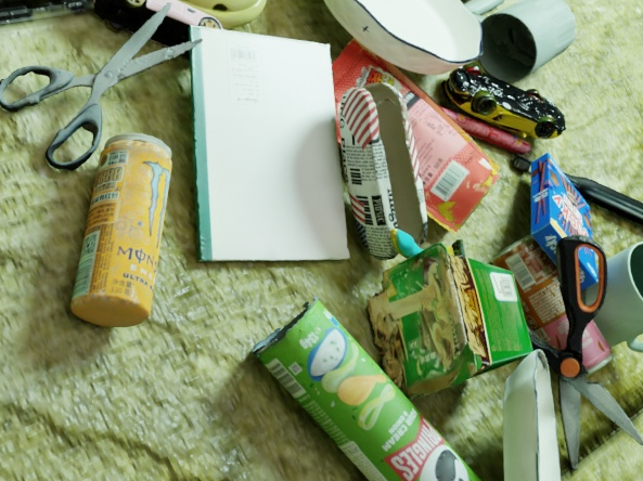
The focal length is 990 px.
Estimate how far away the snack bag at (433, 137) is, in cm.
99.8
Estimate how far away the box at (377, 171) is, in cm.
91.7
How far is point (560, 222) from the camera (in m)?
1.03
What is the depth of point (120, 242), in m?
0.75
